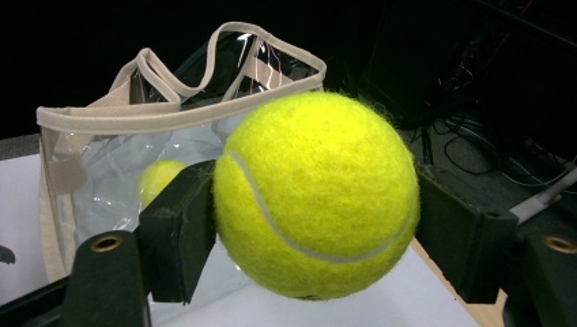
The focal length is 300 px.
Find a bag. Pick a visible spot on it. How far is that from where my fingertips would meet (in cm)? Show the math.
Where the fingertips would meet: at (311, 180), depth ~ 11.2 cm
Bag: at (177, 113), depth ~ 17.8 cm
Ahead = object depth - fingertip depth = 17.8 - 11.2 = 6.6 cm
Right of the fingertips ~ -7.5 cm
Down from the fingertips ~ -3.6 cm
Total distance = sqrt(ahead**2 + right**2 + down**2) = sqrt(6.6**2 + (-7.5)**2 + (-3.6)**2) = 10.6 cm
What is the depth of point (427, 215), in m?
0.09
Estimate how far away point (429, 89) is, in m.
1.52
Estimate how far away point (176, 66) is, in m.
1.26
